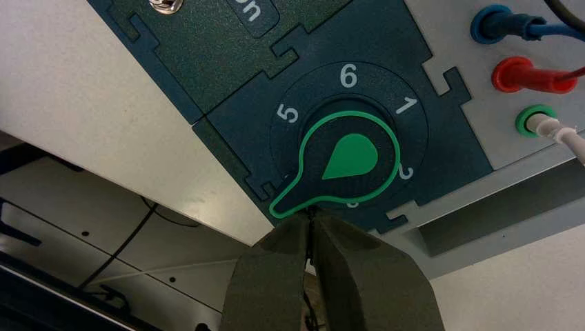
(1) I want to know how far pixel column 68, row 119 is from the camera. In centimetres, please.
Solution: Approximately 25.6 cm.
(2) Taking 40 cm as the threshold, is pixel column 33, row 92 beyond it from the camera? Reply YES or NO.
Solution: NO
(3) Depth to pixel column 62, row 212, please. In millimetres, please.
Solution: Around 434 mm.
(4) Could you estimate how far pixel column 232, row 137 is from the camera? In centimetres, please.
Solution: Close to 14.6 cm.
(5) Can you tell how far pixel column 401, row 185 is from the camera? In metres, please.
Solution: 0.143 m or so.
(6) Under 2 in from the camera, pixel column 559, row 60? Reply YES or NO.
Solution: NO
